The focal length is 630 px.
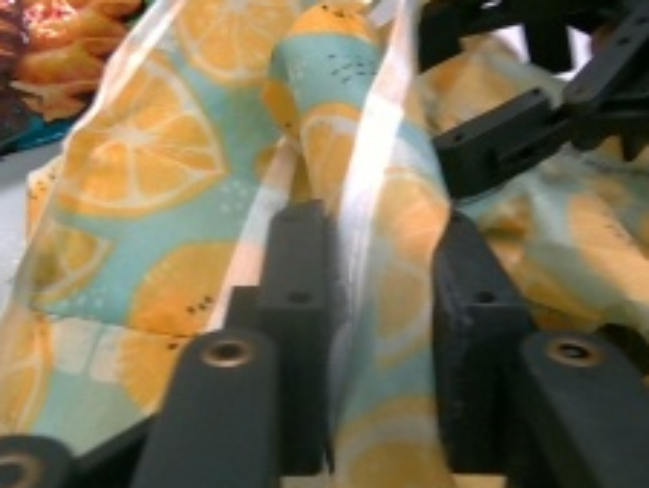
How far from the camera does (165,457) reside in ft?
0.186

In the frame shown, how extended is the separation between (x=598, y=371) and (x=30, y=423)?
0.123 m

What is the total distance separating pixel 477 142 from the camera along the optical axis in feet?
0.579

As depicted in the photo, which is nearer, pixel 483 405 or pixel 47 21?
pixel 483 405

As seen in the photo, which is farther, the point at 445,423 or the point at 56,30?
the point at 56,30

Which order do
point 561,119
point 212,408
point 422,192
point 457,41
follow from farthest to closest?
point 457,41
point 561,119
point 422,192
point 212,408

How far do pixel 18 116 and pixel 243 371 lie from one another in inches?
8.79

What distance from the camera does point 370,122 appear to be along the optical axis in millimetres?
115

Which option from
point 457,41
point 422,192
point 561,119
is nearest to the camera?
point 422,192

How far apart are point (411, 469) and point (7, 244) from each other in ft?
0.690

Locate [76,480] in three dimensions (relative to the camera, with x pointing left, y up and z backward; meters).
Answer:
(0.023, -0.022, -0.059)

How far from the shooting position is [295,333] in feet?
0.255

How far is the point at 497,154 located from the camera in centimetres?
17.8

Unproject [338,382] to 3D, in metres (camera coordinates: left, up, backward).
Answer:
(-0.002, -0.019, -0.087)

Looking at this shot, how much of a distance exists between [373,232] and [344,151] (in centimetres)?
2.6

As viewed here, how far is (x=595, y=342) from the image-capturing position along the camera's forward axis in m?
0.074

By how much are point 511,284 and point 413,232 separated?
0.017 meters

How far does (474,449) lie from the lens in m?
0.080

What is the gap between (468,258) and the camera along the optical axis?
8.7cm

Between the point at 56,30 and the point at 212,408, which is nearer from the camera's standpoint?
the point at 212,408

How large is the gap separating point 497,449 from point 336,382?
0.88 inches

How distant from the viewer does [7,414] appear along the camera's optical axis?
0.479ft

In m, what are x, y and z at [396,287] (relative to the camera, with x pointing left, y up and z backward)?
(-0.010, -0.006, -0.089)
